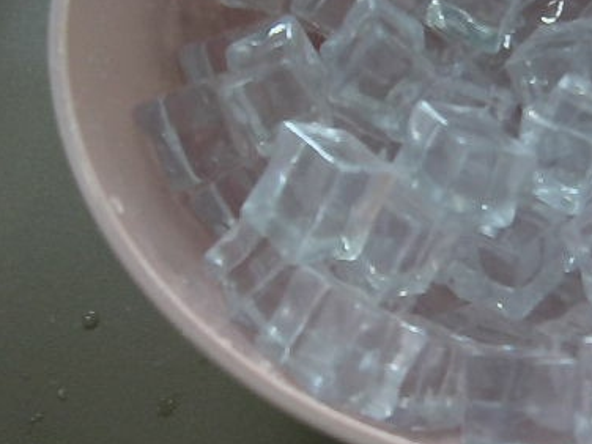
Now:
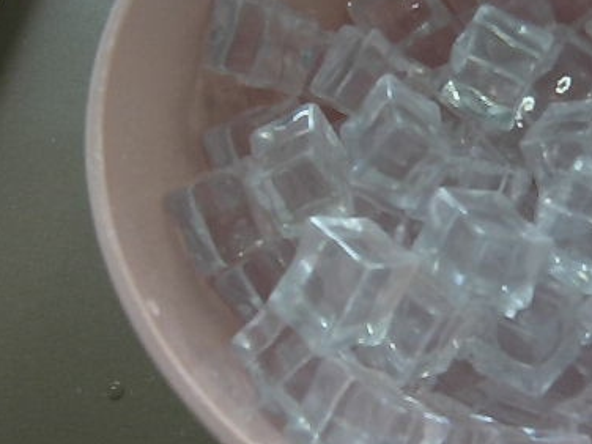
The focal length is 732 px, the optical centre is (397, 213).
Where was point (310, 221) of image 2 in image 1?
[285, 125]
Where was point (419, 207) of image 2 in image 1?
[400, 127]
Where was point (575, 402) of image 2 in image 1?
[557, 323]
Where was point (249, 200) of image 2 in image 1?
[224, 112]
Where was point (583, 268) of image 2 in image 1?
[568, 191]
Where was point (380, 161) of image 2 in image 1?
[360, 78]
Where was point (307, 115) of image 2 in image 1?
[285, 29]
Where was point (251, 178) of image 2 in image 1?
[225, 90]
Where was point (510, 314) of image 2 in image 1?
[492, 232]
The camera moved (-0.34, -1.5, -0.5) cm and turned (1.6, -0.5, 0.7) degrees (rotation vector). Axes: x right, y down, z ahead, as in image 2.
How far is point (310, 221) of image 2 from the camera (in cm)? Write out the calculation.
Match in image 1: (285, 125)
Lens distortion: small
Corrected for the turn = (285, 125) rotated by (-1.6, 0.5, -0.7) degrees = (291, 147)
Disparity in y = 147 - 221 = -74 px
Pixels from centre = 147 - 213 = -66 px
Depth = (focal length * move down - pixels from centre * move ahead) / disparity = (732 * (-1.5) - (-66) * (-0.5)) / (-74) = (-1098 - 33) / (-74) = -1131 / (-74) = 15.3 cm
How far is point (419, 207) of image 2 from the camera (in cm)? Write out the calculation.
Match in image 1: (400, 127)
Lens distortion: small
Corrected for the turn = (400, 127) rotated by (-1.6, 0.5, -0.7) degrees = (405, 148)
Disparity in y = 148 - 207 = -59 px
Pixels from centre = 148 - 213 = -65 px
Depth = (focal length * move down - pixels from centre * move ahead) / disparity = (732 * (-1.5) - (-65) * (-0.5)) / (-59) = (-1098 - 32.5) / (-59) = -1130.5 / (-59) = 19.2 cm
